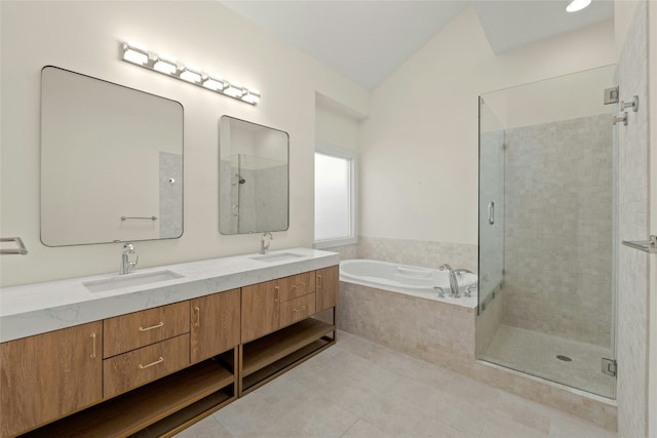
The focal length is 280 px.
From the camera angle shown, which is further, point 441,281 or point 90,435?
point 441,281

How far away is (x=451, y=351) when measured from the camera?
7.20 feet

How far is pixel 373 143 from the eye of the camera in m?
3.80

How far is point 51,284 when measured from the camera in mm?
1465

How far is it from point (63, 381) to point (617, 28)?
3410 millimetres

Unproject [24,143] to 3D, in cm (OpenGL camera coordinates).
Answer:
(-155, 39, -145)

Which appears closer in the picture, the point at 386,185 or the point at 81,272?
the point at 81,272

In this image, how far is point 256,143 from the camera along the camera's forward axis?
8.35ft

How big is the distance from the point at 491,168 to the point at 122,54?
290cm

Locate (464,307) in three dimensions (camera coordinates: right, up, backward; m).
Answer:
(1.03, -0.67, -2.15)

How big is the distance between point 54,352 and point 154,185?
1088 millimetres

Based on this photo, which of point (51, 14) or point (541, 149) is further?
point (541, 149)

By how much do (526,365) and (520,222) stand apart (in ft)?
4.17

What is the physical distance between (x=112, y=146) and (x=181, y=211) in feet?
1.84

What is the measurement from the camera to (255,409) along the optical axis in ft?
5.75

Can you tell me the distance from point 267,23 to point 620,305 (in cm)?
331

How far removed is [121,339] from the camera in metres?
1.32

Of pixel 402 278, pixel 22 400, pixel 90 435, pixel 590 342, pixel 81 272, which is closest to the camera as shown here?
pixel 22 400

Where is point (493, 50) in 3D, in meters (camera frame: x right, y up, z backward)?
(1.65, 1.68, -2.84)

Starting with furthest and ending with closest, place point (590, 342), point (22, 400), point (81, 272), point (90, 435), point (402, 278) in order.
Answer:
1. point (402, 278)
2. point (590, 342)
3. point (81, 272)
4. point (90, 435)
5. point (22, 400)

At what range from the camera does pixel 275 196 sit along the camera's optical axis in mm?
2711

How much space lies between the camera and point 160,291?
1.43 metres

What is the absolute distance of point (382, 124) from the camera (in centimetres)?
369
